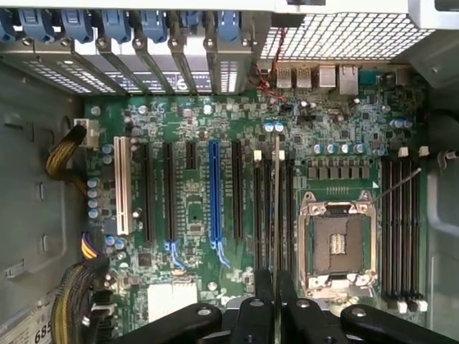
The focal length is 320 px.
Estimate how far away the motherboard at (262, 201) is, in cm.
30.2
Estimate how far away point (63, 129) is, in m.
0.27
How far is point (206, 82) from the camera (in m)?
0.26
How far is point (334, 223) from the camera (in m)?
0.31
